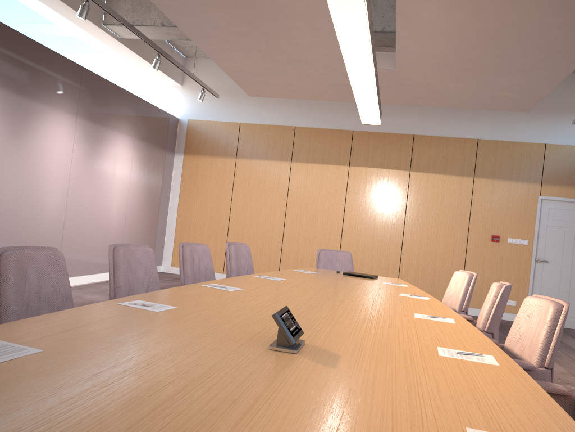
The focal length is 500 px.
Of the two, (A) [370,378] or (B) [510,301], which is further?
(B) [510,301]

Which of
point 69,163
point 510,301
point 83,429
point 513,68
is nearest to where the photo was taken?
point 83,429

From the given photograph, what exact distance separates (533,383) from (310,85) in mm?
5482

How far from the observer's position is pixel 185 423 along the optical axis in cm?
111

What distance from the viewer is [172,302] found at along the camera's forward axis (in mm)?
2565

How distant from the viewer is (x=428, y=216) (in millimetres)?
8771

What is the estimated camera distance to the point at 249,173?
9492mm

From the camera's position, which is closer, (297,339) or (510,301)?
(297,339)

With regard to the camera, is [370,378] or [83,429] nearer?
[83,429]

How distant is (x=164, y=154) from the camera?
9.42 m

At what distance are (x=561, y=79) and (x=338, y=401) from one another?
5.31 meters

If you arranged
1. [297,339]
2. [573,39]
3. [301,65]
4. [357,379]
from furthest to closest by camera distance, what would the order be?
[301,65] > [573,39] > [297,339] > [357,379]

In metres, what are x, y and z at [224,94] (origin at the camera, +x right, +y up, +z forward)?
(-1.23, 2.35, 9.67)

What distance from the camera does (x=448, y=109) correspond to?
878cm

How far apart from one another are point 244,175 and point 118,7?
142 inches

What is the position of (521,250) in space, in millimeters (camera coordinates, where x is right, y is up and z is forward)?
(3961, -575, 8434)

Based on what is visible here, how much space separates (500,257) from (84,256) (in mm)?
6710

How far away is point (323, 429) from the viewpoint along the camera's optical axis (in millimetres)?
1165

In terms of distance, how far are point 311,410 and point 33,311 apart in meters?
1.78

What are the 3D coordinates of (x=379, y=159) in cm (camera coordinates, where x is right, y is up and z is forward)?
(166, 102, 899)

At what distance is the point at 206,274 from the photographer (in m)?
4.46

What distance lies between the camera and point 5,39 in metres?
5.47

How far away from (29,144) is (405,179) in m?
5.95
